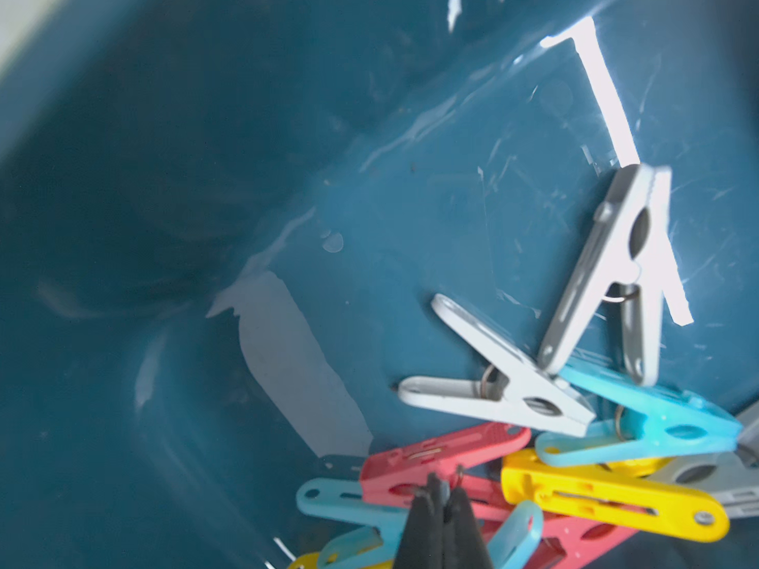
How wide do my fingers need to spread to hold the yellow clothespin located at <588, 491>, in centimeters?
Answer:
1.4 centimeters, roughly.
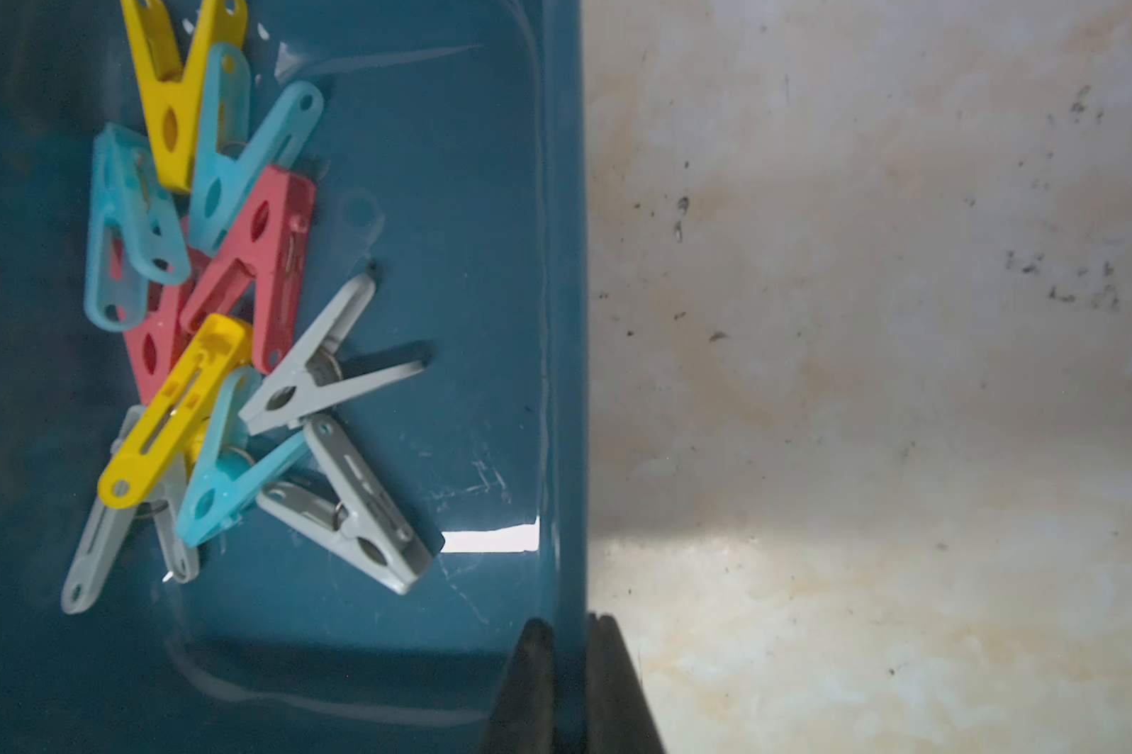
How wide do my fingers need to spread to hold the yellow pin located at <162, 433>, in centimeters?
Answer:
1.6 centimeters, roughly.
